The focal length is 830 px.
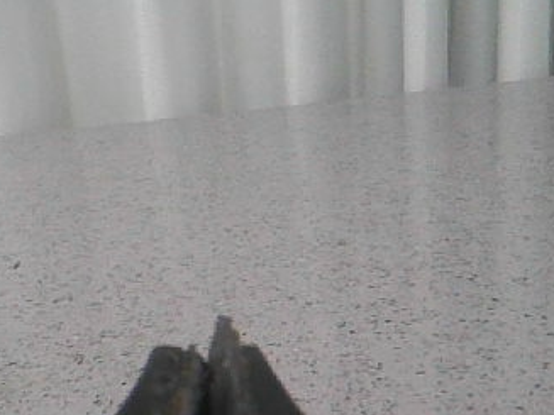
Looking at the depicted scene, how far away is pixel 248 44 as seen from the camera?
2.477ft

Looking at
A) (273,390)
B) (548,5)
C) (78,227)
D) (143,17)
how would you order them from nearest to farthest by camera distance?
1. (273,390)
2. (78,227)
3. (143,17)
4. (548,5)

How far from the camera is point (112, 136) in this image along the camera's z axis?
709 mm

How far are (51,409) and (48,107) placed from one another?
1.601ft

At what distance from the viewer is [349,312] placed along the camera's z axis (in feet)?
1.198

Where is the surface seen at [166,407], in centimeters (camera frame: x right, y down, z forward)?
(-1.3, 2.4, 9.8)

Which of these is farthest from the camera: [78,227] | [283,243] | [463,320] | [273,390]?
[78,227]

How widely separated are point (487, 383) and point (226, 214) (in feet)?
0.735

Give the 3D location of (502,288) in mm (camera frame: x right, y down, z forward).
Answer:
(99, 36, 376)

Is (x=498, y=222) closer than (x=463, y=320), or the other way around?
(x=463, y=320)

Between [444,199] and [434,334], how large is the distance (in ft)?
0.539

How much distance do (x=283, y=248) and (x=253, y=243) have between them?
0.020 meters

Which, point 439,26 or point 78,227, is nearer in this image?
point 78,227

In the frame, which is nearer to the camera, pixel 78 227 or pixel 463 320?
pixel 463 320

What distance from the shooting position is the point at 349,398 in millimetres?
302

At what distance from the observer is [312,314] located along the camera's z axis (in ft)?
1.199

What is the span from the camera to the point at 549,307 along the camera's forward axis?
1.169 feet

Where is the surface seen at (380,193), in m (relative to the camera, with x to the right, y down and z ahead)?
(0.062, -0.008, 0.507)

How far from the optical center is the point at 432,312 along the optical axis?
360mm

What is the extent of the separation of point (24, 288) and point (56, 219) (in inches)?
4.06

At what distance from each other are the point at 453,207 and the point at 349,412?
0.686 feet

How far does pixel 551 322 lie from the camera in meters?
0.345

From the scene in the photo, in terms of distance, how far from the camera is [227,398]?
103 mm
